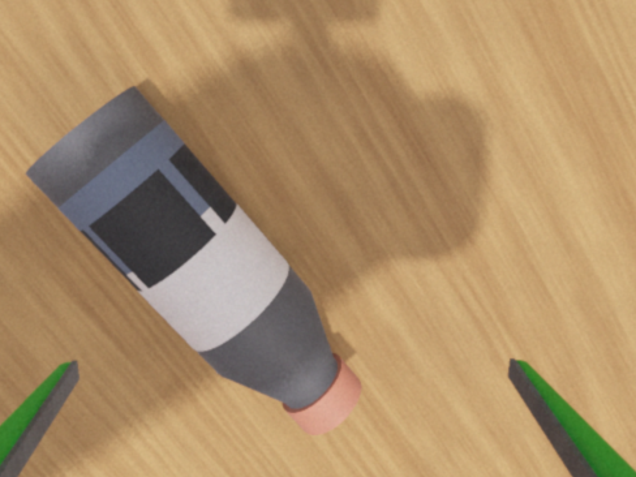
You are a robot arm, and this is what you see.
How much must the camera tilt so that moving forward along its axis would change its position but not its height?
approx. 71 deg

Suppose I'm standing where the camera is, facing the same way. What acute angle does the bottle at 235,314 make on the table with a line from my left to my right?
approx. 52 deg

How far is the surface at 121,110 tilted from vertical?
approx. 37 deg

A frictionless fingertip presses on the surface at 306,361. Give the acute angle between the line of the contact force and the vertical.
approx. 35 deg

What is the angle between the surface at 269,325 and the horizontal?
approx. 23 deg

